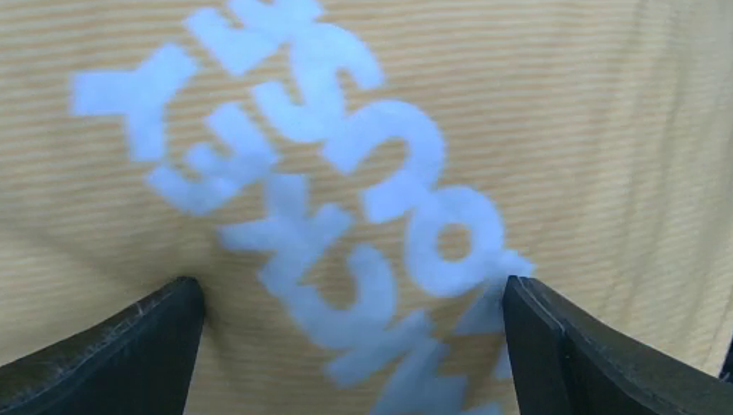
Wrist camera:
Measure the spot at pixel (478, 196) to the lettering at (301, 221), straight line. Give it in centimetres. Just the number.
4.6
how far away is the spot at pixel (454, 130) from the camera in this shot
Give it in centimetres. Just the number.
15.5
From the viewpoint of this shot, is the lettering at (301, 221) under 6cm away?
no
